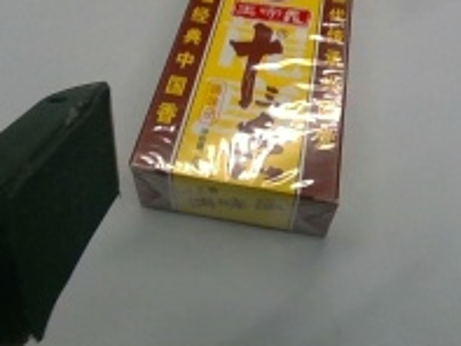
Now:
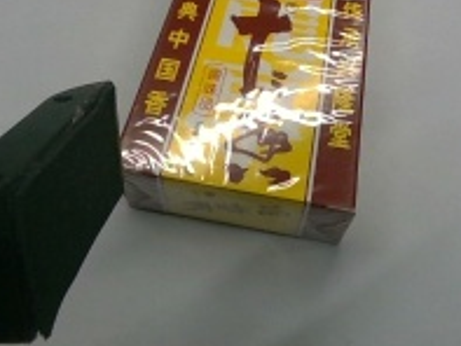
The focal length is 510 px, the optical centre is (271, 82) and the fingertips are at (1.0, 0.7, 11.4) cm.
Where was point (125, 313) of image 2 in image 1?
[129, 303]
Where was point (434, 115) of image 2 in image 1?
[409, 125]
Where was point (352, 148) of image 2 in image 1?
[335, 150]
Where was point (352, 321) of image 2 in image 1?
[338, 306]
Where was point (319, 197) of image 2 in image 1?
[307, 190]
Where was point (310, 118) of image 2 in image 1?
[299, 125]
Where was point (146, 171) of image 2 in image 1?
[159, 170]
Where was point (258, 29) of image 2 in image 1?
[254, 51]
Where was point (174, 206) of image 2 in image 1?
[181, 204]
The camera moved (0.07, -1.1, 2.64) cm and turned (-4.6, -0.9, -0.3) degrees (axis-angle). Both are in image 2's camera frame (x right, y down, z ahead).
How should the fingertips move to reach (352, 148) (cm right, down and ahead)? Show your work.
Same point in image 1: (335, 150)
Lens distortion: small
With the camera's turn undone = (335, 150) rotated by (4.6, 0.9, 0.3) degrees = (342, 109)
Parallax in y = 109 - 148 = -39 px
Pixels from centre = 109 - 82 = 27 px
Depth = (focal length · move down - pixels from centre · move ahead) / parallax = (510 · (-1.1) - 27 · 2.64) / (-39) = (-561 - 71.28) / (-39) = -632.28 / (-39) = 16.2 cm
Right of the camera = (x - centre x) · depth / focal length = (352 - 271) · 16.2 / 510 = 2.6 cm
Down from the camera = (y - centre y) · depth / focal length = (148 - 82) · 16.2 / 510 = 2.1 cm
From the fingertips = (right, down, depth) - fingertips = (2.6, 2.1, 16.2) - (1.0, 0.7, 11.4) = (1.6, 1.4, 4.8) cm
Between the fingers? no
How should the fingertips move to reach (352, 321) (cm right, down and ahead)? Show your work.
Same point in image 1: (338, 306)
Lens distortion: small
With the camera's turn undone = (338, 306) rotated by (4.6, 0.9, 0.3) degrees = (343, 259)
Parallax in y = 259 - 321 = -62 px
Pixels from centre = 259 - 82 = 177 px
Depth = (focal length · move down - pixels from centre · move ahead) / parallax = (510 · (-1.1) - 177 · 2.64) / (-62) = (-561 - 467.28) / (-62) = -1028.28 / (-62) = 16.6 cm
Right of the camera = (x - centre x) · depth / focal length = (352 - 271) · 16.6 / 510 = 2.6 cm
Down from the camera = (y - centre y) · depth / focal length = (321 - 82) · 16.6 / 510 = 7.8 cm
From the fingertips = (right, down, depth) - fingertips = (2.6, 7.8, 16.6) - (1.0, 0.7, 11.4) = (1.6, 7.1, 5.2) cm
Between the fingers? no
